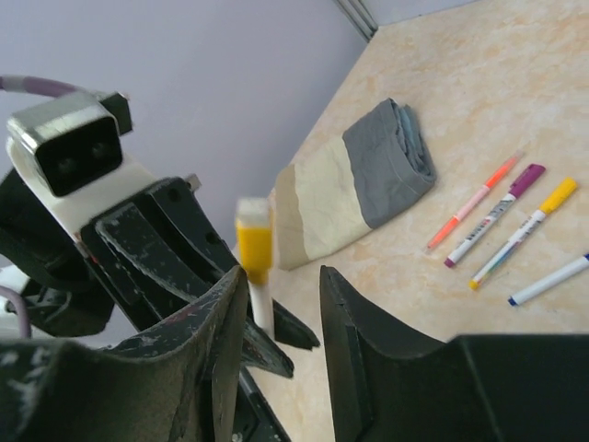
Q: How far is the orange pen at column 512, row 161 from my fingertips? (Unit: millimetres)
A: 365mm
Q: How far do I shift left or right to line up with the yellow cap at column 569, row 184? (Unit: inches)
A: right 10.5in
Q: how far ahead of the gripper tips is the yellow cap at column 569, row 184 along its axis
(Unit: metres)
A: 0.165m
